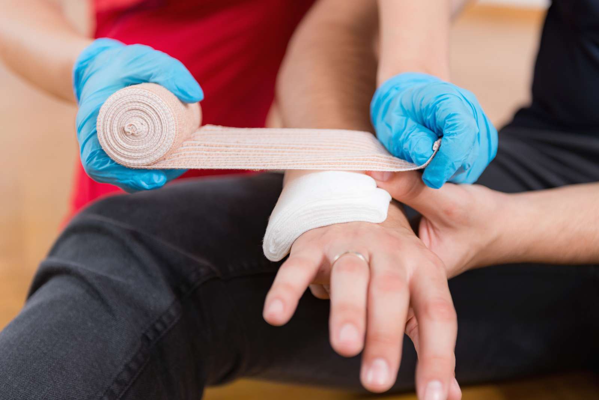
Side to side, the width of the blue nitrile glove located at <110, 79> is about 90 millimeters.
